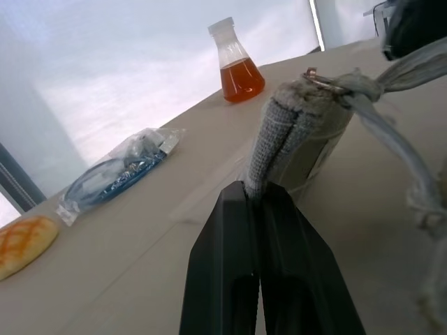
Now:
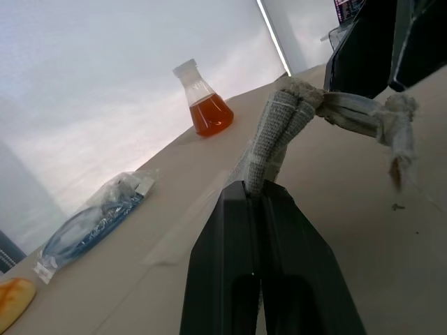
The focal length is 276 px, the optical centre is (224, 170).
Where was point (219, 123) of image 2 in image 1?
[250, 89]
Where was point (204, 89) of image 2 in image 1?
[239, 52]
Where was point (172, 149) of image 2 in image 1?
[196, 111]
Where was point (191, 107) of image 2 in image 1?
[222, 70]
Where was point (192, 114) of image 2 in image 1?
[222, 77]
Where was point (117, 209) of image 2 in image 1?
[140, 164]
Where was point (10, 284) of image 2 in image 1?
[35, 221]
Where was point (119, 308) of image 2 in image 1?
[141, 257]
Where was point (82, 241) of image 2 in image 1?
[104, 190]
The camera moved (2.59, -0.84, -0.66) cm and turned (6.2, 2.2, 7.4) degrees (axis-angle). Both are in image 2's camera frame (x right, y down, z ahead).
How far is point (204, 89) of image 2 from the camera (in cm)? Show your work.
In image 1: (239, 52)
Lens distortion: small
Without the rotation = (239, 52) rotated by (-6.2, -2.2, -7.4) degrees = (215, 86)
Parallax in x = 215 - 204 = 11 px
Pixels from centre = 215 - 224 = -9 px
Depth = (focal length * move right - pixels from centre * move ahead) / parallax = (276 * 2.59 - (-9) * (-0.66)) / 11 = (714.84 - 5.94) / 11 = 708.9 / 11 = 64.4 cm
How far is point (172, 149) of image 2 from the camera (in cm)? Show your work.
In image 1: (196, 111)
Lens distortion: small
Without the rotation = (196, 111) rotated by (-6.2, -2.2, -7.4) degrees = (180, 146)
Parallax in x = 180 - 172 = 8 px, too small to triangulate
Depth by eye ~ 77.7 cm
